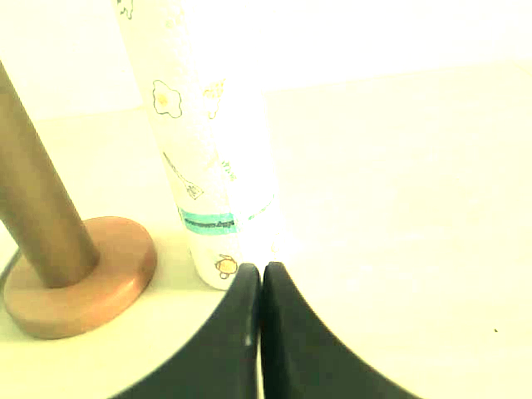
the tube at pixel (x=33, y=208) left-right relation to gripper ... Left.
